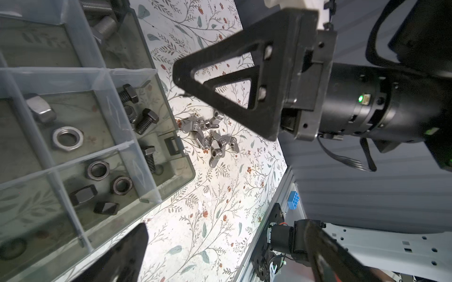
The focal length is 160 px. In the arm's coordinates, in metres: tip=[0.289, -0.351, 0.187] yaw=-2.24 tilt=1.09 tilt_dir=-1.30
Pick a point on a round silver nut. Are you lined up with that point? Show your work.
Round silver nut: at (69, 130)
Spot straight below the gripper: (132, 218)
Offset right in the image: about -0.070 m
Offset up in the image: about 0.084 m
Image right, in the arm's axes = (cos(yaw), sin(yaw)) = (cos(-2.24), sin(-2.24)) = (-0.620, -0.784)
Image up, in the arm's axes = (-sin(yaw), cos(yaw)) = (0.784, -0.620)
Move = offset right * image right + offset up * image up = -0.070 * (-0.620, -0.784) + 0.084 * (0.784, -0.620) = (0.109, 0.003) m
Target = tip + move = (0.289, -0.351) + (0.109, 0.003) = (0.398, -0.348) m
Length of the move = sqrt(0.109^2 + 0.003^2) = 0.109 m
Lined up (within 0.02 m)? 0.109 >= 0.02, so no
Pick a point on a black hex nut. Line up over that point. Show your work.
Black hex nut: at (104, 208)
Spot straight below the gripper: (132, 218)
Offset right in the image: about -0.027 m
Offset up in the image: about 0.010 m
Image right, in the arm's axes = (cos(yaw), sin(yaw)) = (cos(-2.24), sin(-2.24)) = (-0.620, -0.784)
Image up, in the arm's axes = (-sin(yaw), cos(yaw)) = (0.784, -0.620)
Move = offset right * image right + offset up * image up = -0.027 * (-0.620, -0.784) + 0.010 * (0.784, -0.620) = (0.025, 0.015) m
Target = tip + move = (0.289, -0.351) + (0.025, 0.015) = (0.314, -0.336) m
Length of the move = sqrt(0.025^2 + 0.015^2) = 0.029 m
Lined up before moving (within 0.02 m)? 0.029 >= 0.02, so no
